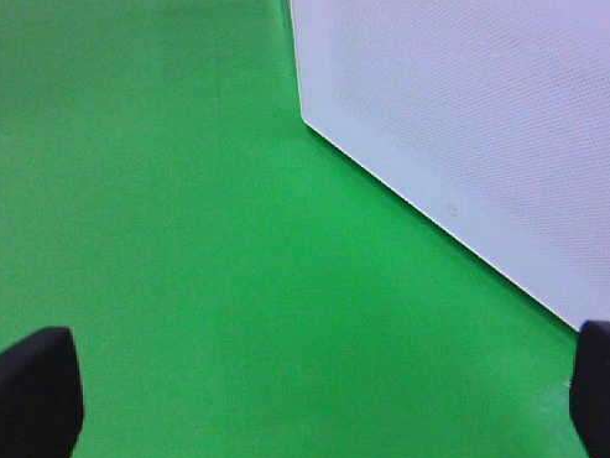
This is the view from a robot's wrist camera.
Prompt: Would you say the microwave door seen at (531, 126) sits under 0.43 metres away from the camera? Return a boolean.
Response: true

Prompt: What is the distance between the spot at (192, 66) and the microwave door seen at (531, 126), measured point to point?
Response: Straight line: 0.400 metres.

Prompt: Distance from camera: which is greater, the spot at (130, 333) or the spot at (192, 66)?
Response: My answer is the spot at (192, 66).

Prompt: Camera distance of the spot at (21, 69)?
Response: The camera is 0.633 metres from the spot at (21, 69).

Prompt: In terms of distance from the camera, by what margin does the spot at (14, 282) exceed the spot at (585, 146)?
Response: Estimated 0.175 metres.

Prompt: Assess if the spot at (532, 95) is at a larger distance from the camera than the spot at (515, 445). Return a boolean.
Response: false

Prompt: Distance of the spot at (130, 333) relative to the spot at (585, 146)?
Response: Straight line: 0.305 metres.

